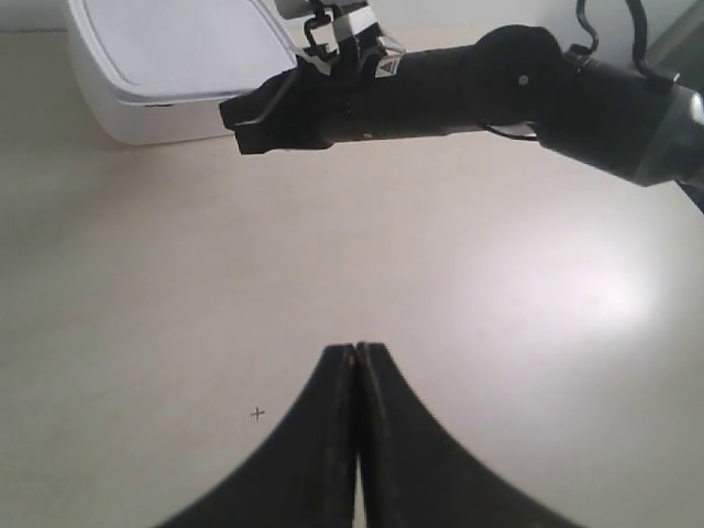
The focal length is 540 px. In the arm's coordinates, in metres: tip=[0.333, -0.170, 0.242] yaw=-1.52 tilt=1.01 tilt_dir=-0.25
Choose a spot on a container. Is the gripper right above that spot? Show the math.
Container: pixel (166, 77)
Where the gripper would land: (158, 518)
Gap right in the picture ≈ -0.059 m
Gap up in the picture ≈ 0.306 m
Picture right, in the arm's axes = (cos(yaw), sin(yaw)) = (cos(-1.52), sin(-1.52)) = (0.051, -0.999)
Picture up, in the arm's axes = (-sin(yaw), cos(yaw)) = (0.999, 0.051)
Move = gap right × picture right + gap up × picture up = -0.059 × (0.051, -0.999) + 0.306 × (0.999, 0.051) = (0.303, 0.075) m
Goal = tip + move = (0.333, -0.170) + (0.303, 0.075) = (0.636, -0.095) m
Length of the move = √(0.303² + 0.075²) = 0.312 m
Lined up (within 0.02 m)? 0.312 ≥ 0.02, so no
